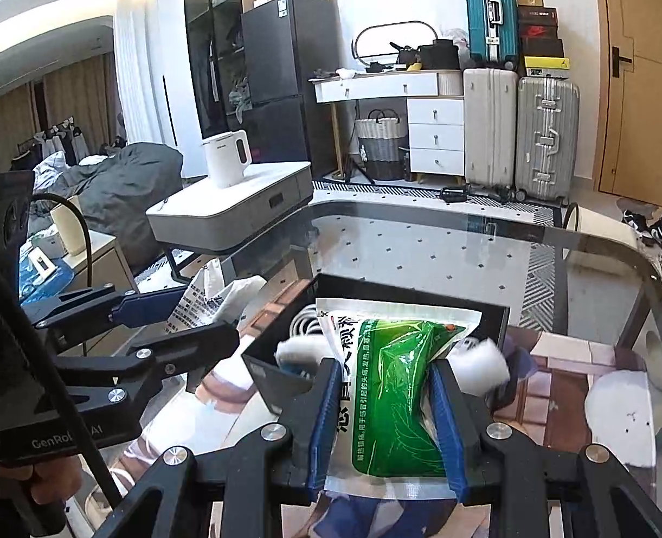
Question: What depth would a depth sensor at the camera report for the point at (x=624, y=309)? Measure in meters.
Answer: Around 0.30 m

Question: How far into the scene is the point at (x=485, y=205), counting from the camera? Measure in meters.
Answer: Around 1.65 m

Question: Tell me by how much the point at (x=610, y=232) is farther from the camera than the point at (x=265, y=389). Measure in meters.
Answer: Around 0.62 m

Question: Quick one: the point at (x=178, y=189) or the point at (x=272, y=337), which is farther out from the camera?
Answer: The point at (x=178, y=189)

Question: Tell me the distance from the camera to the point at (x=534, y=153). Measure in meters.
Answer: Around 1.48 m

